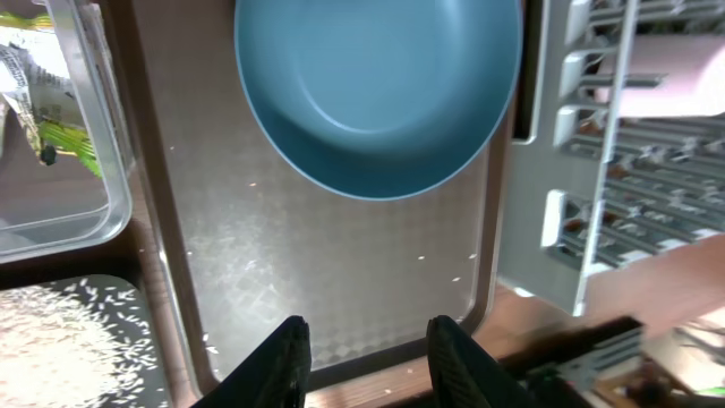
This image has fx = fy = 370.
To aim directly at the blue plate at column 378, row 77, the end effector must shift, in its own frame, up.
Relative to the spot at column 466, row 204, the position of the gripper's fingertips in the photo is lower.
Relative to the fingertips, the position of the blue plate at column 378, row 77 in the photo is higher.
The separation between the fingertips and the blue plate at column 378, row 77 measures 23.5 cm.
